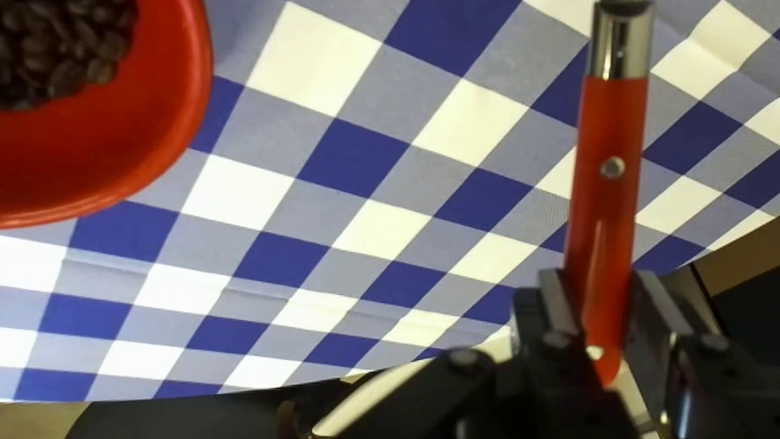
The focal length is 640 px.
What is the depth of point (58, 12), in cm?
20.2
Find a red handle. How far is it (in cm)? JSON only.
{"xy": [613, 99], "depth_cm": 14.2}
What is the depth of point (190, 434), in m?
1.147
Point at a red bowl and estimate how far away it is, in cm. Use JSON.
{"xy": [39, 166], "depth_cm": 22.4}
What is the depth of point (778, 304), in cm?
83.7
